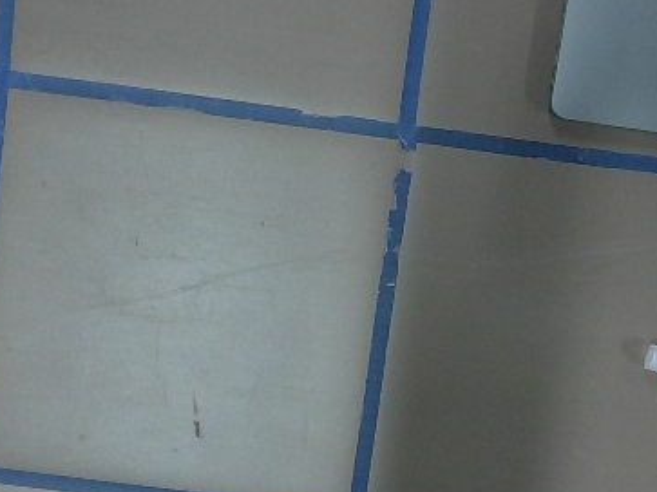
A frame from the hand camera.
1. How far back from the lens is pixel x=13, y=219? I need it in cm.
Approximately 51 cm.
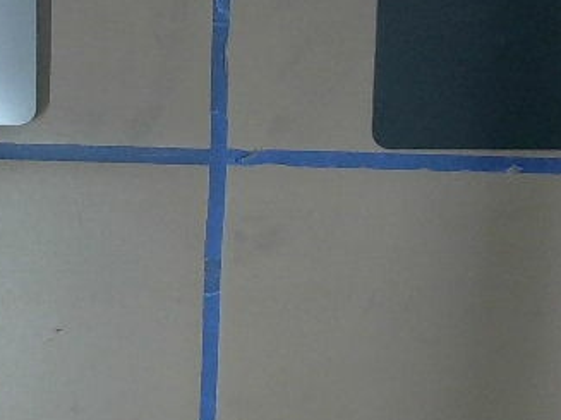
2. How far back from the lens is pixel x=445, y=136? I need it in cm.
Approximately 48 cm.
